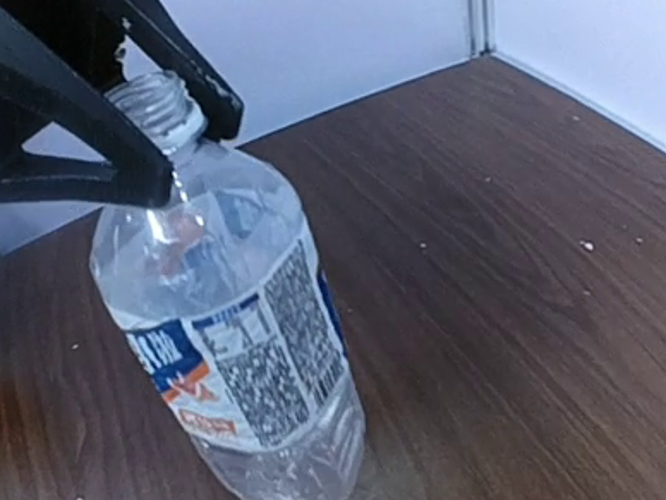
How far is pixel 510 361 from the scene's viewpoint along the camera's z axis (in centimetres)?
38.9

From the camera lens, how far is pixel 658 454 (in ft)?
1.025

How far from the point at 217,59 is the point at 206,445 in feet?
1.776

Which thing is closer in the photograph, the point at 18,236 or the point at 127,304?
the point at 127,304

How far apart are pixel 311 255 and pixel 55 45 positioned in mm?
111

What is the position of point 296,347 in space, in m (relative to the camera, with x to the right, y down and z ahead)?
(-0.012, 0.031, 0.186)

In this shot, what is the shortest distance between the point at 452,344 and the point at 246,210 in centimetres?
28.0

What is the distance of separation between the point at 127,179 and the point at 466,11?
751mm

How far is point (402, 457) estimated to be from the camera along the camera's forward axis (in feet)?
1.151

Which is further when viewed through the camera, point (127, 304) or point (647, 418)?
point (647, 418)

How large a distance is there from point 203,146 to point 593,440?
0.303m

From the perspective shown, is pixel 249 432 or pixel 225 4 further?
pixel 225 4

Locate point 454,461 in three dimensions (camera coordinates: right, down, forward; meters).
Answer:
(0.075, 0.131, 0.342)

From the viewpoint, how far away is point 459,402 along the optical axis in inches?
14.67

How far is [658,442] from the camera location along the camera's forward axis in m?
0.318

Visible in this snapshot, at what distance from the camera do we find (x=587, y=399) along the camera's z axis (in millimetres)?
354

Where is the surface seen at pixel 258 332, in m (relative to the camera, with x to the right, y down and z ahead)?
(-0.022, 0.025, 0.172)

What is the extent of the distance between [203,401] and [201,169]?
8.0cm

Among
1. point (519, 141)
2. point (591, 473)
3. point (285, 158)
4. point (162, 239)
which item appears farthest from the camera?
point (285, 158)

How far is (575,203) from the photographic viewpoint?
0.498m

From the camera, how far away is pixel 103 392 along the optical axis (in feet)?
1.417

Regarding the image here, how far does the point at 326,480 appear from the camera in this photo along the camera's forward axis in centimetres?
23.1

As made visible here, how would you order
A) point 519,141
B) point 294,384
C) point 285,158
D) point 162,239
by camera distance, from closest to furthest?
point 162,239
point 294,384
point 519,141
point 285,158
